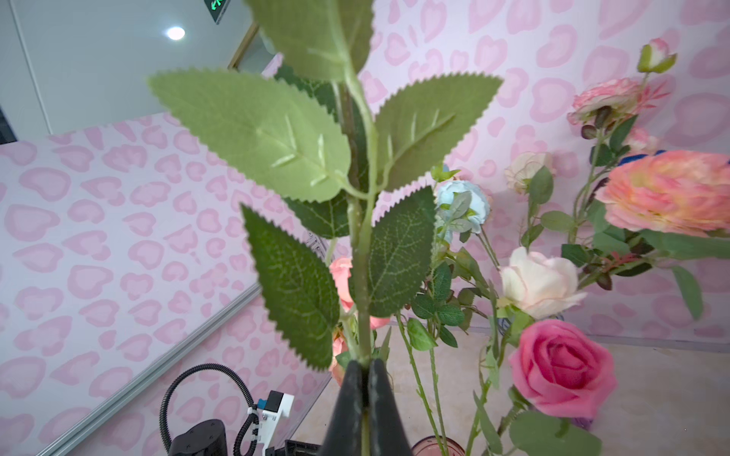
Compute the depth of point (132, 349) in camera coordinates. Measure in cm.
Approximately 61.3 cm.
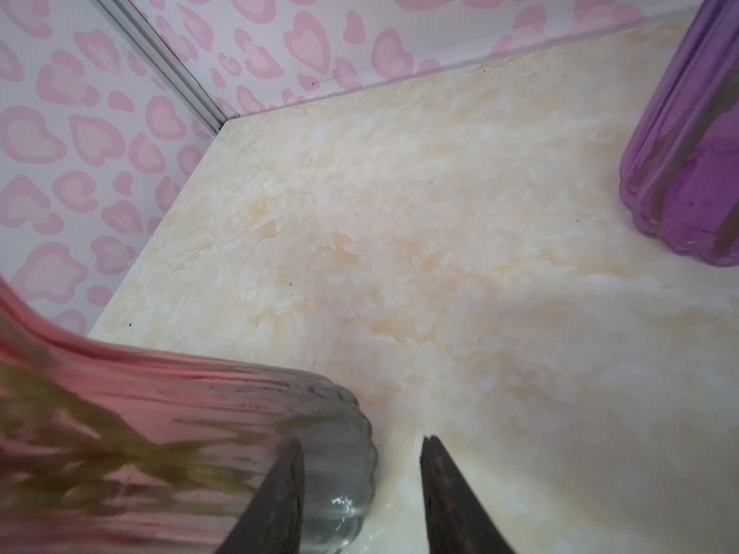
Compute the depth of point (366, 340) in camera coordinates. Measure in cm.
Approximately 24.7 cm.
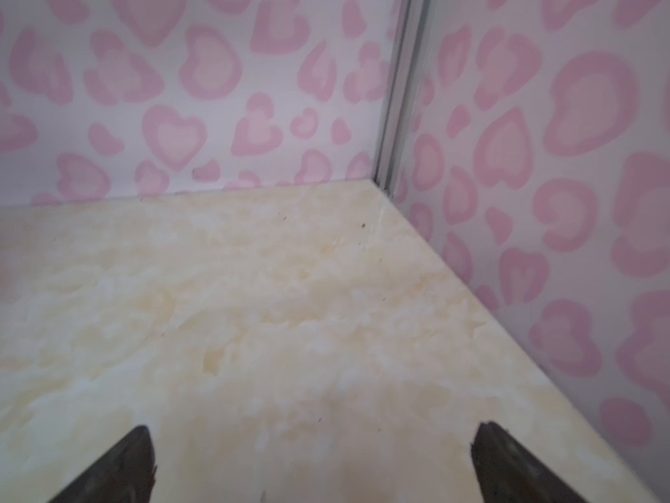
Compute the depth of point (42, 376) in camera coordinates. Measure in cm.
Approximately 20.2 cm.
